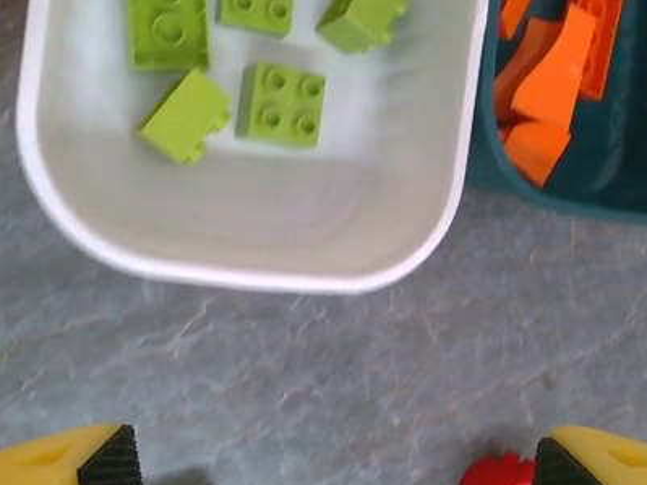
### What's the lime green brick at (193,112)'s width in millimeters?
Maybe 21 millimetres.

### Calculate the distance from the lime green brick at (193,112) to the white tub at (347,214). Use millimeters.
It comes to 88 millimetres.

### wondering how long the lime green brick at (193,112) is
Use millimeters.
I make the lime green brick at (193,112) about 33 millimetres.

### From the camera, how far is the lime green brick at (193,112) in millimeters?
241 millimetres.

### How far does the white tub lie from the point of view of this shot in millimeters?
Its depth is about 292 millimetres.

